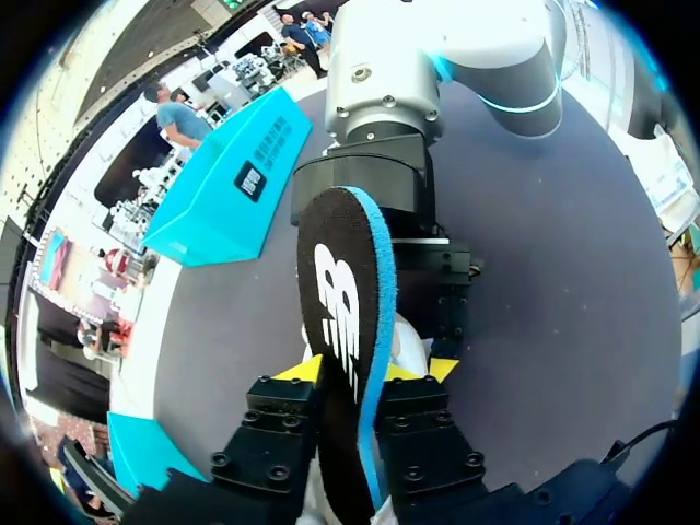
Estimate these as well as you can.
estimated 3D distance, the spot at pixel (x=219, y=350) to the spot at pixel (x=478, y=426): 35.2 centimeters.
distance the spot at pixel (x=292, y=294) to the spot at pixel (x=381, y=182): 22.3 centimeters.
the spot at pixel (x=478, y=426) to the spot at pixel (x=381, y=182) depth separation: 4.8 centimeters.
